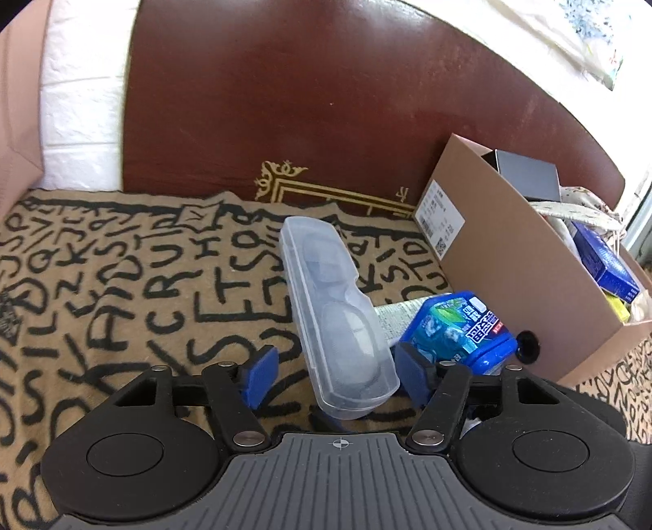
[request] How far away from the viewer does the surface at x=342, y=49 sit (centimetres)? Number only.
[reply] 22.5
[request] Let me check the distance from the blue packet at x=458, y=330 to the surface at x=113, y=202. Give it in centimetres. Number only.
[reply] 31.0
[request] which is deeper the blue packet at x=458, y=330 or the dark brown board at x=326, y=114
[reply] dark brown board
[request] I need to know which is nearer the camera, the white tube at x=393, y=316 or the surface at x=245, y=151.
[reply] white tube at x=393, y=316
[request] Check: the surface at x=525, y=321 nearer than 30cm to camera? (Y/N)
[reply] Y
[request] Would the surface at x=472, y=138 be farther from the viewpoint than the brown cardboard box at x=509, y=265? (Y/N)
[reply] Y
